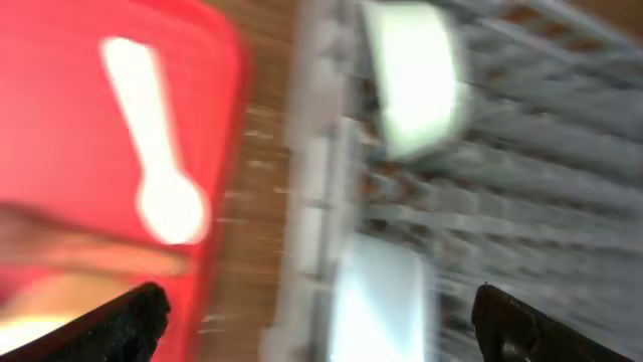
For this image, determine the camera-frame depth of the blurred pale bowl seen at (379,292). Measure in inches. approximately 7.3 in
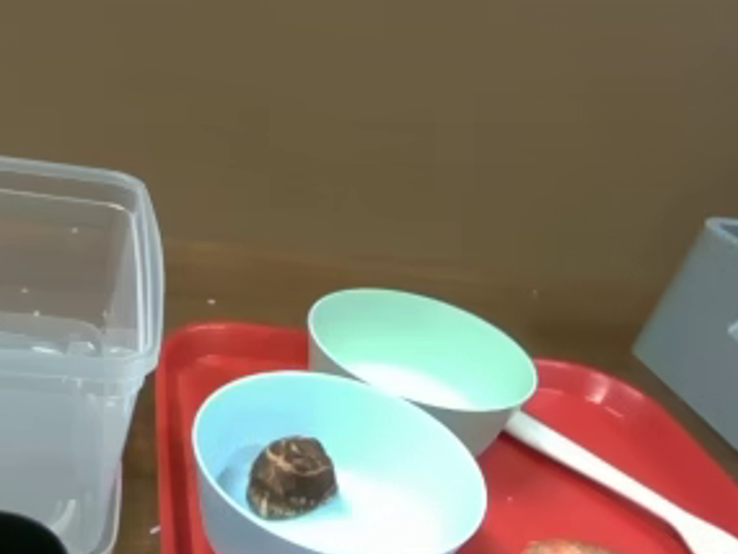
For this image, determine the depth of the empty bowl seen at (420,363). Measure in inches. approximately 19.3 in
